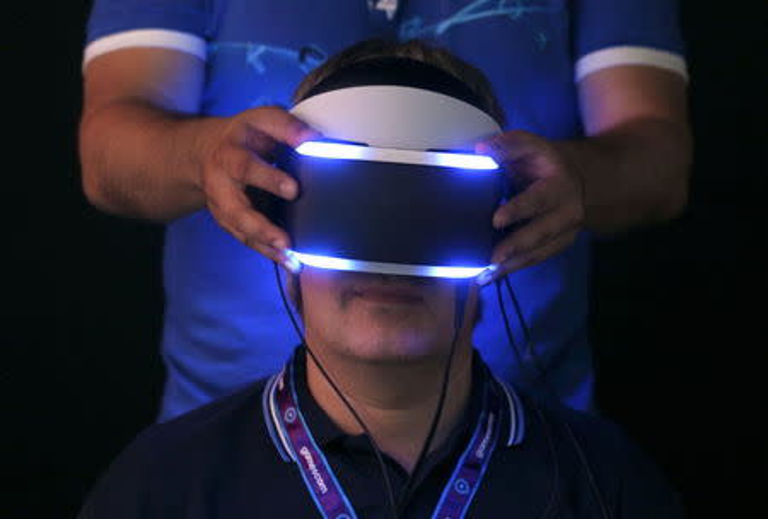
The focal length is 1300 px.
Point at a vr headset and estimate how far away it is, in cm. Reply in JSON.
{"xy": [393, 174], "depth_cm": 106.2}
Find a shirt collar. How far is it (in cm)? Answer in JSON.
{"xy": [333, 432], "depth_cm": 130.8}
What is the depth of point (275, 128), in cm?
109.9
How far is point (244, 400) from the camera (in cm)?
140.1
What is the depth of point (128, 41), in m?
1.487
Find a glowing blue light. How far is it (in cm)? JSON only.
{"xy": [395, 156], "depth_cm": 105.9}
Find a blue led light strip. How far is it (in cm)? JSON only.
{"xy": [384, 267], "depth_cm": 108.9}
